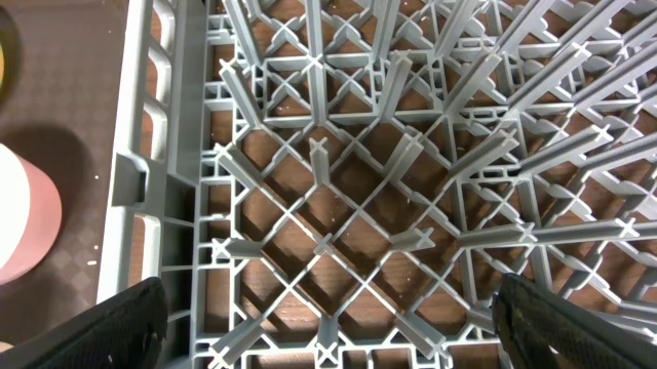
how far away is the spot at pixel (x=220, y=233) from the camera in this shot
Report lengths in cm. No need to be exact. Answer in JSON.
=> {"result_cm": 26}
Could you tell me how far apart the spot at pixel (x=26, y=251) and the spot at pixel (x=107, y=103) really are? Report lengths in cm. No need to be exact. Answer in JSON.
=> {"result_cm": 14}
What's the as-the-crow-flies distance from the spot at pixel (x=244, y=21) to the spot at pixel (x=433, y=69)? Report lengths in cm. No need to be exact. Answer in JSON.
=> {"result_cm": 16}
